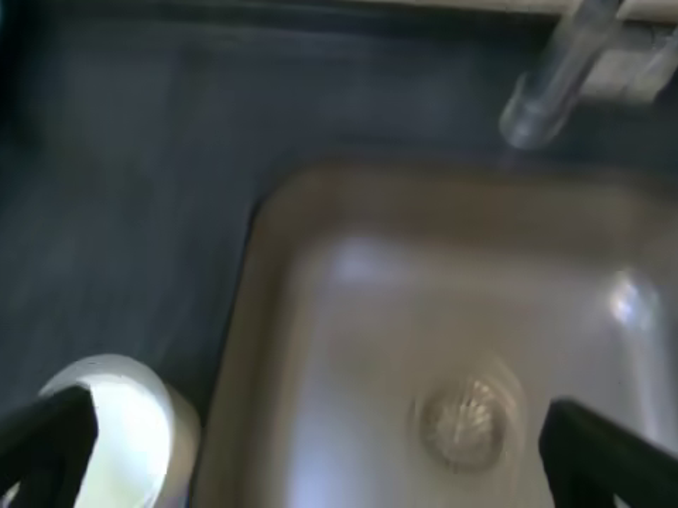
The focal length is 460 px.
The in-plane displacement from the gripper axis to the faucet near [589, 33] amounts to 17.6 cm to the right and 6.1 cm up.
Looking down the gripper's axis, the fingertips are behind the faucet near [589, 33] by 27.8 cm.
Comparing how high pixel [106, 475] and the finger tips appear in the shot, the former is lower.
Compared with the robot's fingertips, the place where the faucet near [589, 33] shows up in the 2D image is higher.
